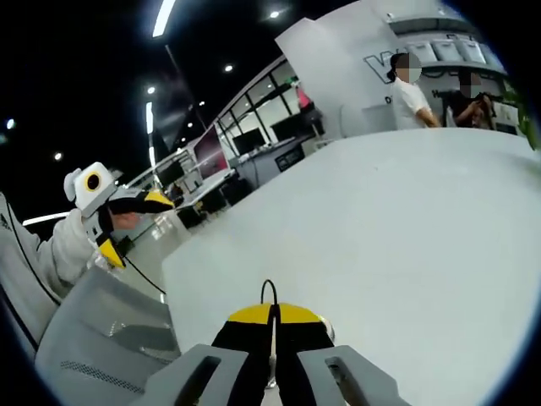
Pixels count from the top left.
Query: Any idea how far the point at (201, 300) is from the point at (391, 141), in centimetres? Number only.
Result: 84.7
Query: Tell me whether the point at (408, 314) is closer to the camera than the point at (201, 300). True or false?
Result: true
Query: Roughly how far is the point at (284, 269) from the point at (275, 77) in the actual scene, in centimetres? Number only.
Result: 377.2
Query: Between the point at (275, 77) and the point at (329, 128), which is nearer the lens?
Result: point at (329, 128)
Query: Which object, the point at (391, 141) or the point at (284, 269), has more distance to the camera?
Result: point at (391, 141)
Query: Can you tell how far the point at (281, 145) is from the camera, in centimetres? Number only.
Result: 216.3
